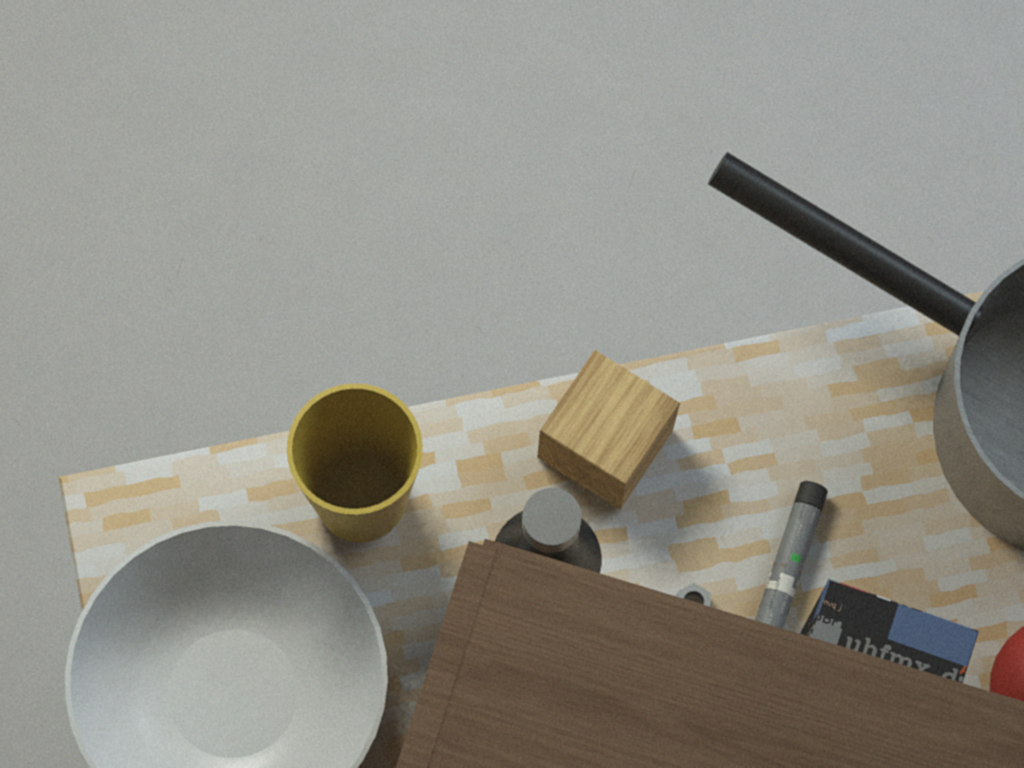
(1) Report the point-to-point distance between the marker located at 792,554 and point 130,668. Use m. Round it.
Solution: About 0.4 m apart.
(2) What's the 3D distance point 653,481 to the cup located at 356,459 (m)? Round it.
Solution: roughly 0.2 m
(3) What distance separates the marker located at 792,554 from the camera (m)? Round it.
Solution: I'd say 1.7 m.
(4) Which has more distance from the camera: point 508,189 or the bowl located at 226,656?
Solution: Point 508,189 is more distant.
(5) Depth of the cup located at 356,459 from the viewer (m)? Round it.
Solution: Estimated at 1.7 m.
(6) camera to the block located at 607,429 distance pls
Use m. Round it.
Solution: Around 1.7 m.
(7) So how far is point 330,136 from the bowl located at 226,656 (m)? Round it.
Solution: 0.8 m
